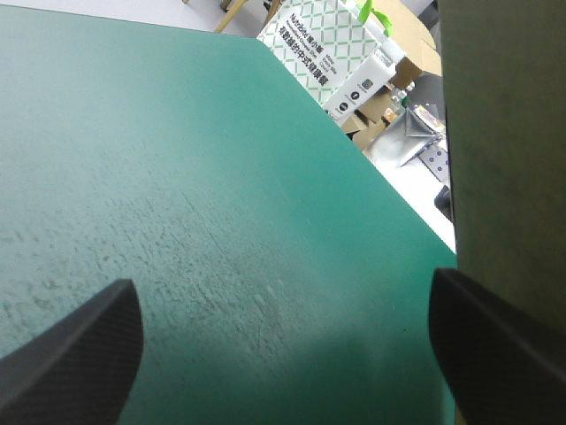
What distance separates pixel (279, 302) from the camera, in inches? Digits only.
17.7
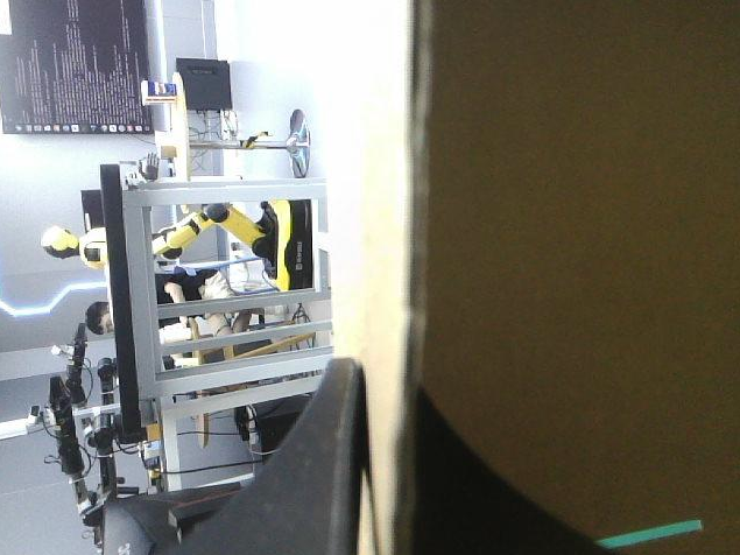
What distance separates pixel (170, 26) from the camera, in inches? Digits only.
176.6
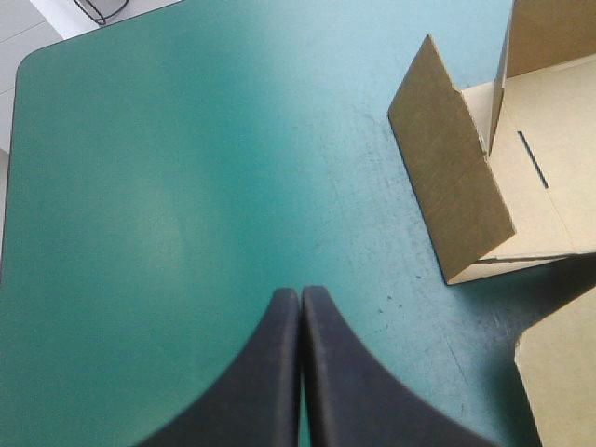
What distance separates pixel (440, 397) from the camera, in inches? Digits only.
13.8
